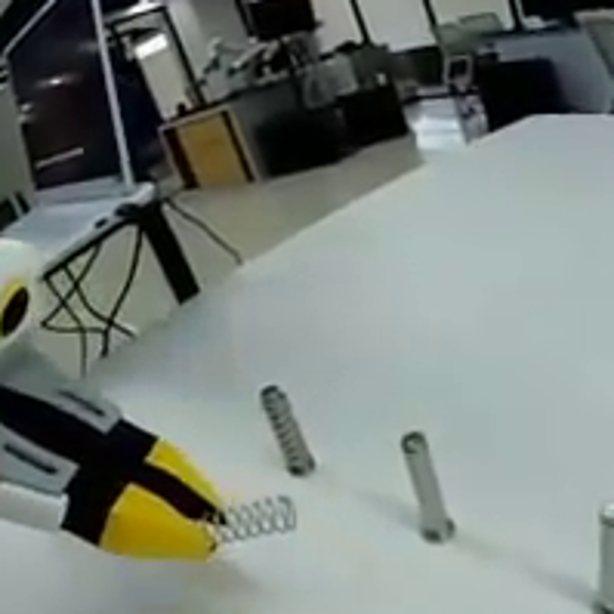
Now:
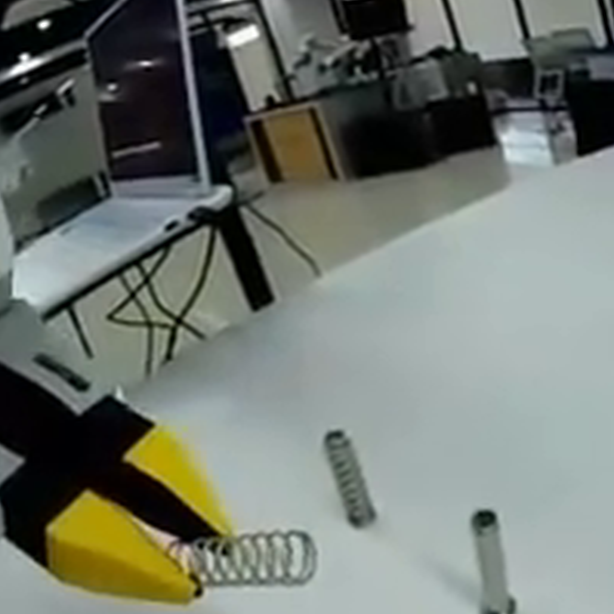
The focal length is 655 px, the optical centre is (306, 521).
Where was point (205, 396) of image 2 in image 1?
[146, 385]
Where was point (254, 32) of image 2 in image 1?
[162, 41]
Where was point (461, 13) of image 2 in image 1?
[367, 7]
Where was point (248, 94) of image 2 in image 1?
[159, 103]
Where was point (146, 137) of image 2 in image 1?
[68, 144]
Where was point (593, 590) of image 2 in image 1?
[524, 504]
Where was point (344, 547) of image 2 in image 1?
[288, 496]
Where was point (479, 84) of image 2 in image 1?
[389, 75]
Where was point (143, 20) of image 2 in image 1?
[59, 33]
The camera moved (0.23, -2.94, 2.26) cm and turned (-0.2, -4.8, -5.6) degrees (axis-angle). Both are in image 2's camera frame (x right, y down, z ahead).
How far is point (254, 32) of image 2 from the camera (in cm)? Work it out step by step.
Same point in image 1: (162, 41)
Lens distortion: too large to triangulate
Estimated depth: about 487.6 cm
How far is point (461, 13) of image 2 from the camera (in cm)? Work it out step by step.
Same point in image 1: (367, 7)
Lens distortion: too large to triangulate
Estimated depth: about 452.7 cm
